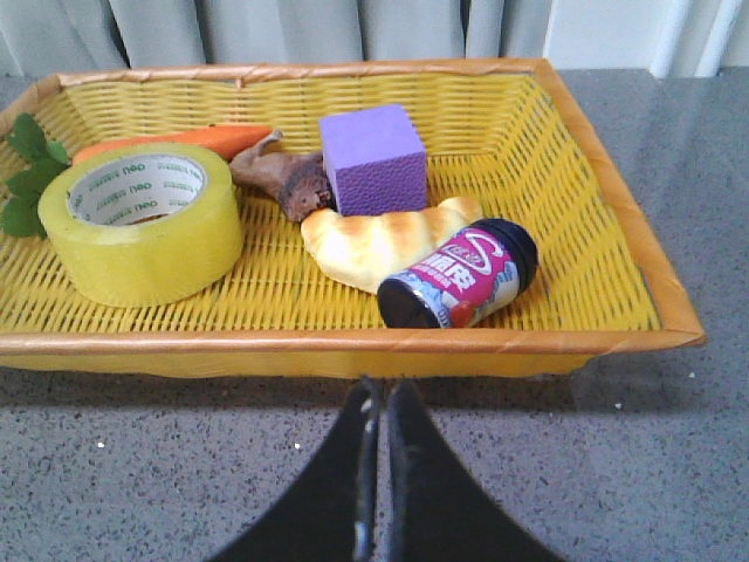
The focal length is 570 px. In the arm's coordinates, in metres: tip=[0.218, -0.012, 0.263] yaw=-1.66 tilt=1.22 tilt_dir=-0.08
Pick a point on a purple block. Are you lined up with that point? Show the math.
Purple block: pixel (372, 146)
Spot straight below the gripper: below the image
Offset right in the image ≈ -0.003 m
Offset up in the image ≈ 0.257 m
Image right, in the arm's axes = (cos(yaw), sin(yaw)) = (cos(-1.66), sin(-1.66)) = (-0.089, -0.996)
Image up, in the arm's axes = (-sin(yaw), cos(yaw)) = (0.996, -0.089)
Move = offset right * image right + offset up * image up = -0.003 * (-0.089, -0.996) + 0.257 * (0.996, -0.089) = (0.256, -0.020) m
Goal = tip + move = (0.218, -0.012) + (0.256, -0.020) = (0.474, -0.032) m
Distance to move = sqrt(0.256^2 + (-0.020)^2) = 0.257 m
Lined up (within 0.02 m)? 0.257 >= 0.02, so no
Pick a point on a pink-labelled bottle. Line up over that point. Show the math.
Pink-labelled bottle: pixel (485, 266)
Spot straight below the gripper: below the image
Offset right in the image ≈ 0.053 m
Offset up in the image ≈ 0.152 m
Image right, in the arm's axes = (cos(yaw), sin(yaw)) = (cos(-1.66), sin(-1.66)) = (-0.089, -0.996)
Image up, in the arm's axes = (-sin(yaw), cos(yaw)) = (0.996, -0.089)
Move = offset right * image right + offset up * image up = 0.053 * (-0.089, -0.996) + 0.152 * (0.996, -0.089) = (0.147, -0.066) m
Goal = tip + move = (0.218, -0.012) + (0.147, -0.066) = (0.365, -0.078) m
Distance to move = sqrt(0.147^2 + (-0.066)^2) = 0.161 m
Lined up before moving (within 0.02 m)? 0.161 >= 0.02, so no
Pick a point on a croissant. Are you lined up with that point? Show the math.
Croissant: pixel (357, 251)
Spot straight below the gripper: below the image
Offset right in the image ≈ -0.015 m
Offset up in the image ≈ 0.188 m
Image right, in the arm's axes = (cos(yaw), sin(yaw)) = (cos(-1.66), sin(-1.66)) = (-0.089, -0.996)
Image up, in the arm's axes = (-sin(yaw), cos(yaw)) = (0.996, -0.089)
Move = offset right * image right + offset up * image up = -0.015 * (-0.089, -0.996) + 0.188 * (0.996, -0.089) = (0.189, -0.002) m
Goal = tip + move = (0.218, -0.012) + (0.189, -0.002) = (0.407, -0.014) m
Distance to move = sqrt(0.189^2 + (-0.002)^2) = 0.189 m
Lined up (within 0.02 m)? 0.189 >= 0.02, so no
